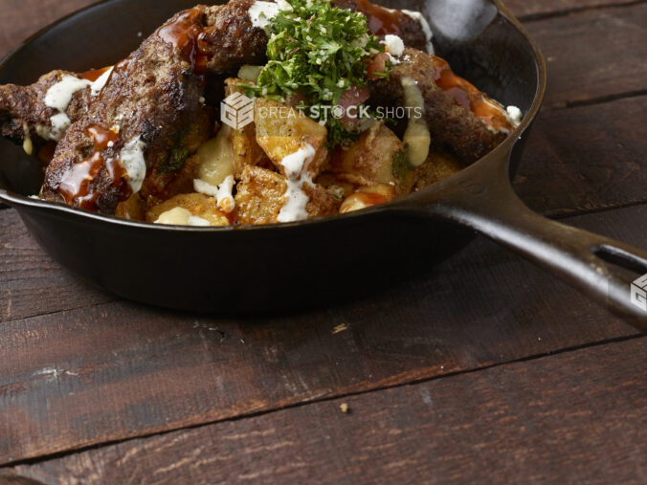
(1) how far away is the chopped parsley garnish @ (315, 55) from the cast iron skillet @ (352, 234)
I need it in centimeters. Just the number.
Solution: 6.8
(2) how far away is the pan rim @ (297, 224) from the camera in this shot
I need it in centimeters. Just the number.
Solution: 52.6
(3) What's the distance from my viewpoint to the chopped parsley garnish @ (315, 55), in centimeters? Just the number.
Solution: 56.9
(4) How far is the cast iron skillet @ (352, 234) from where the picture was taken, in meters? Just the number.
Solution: 0.542
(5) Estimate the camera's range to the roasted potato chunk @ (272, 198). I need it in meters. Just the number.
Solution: 0.565
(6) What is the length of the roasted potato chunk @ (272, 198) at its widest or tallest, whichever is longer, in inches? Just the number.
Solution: 1.4
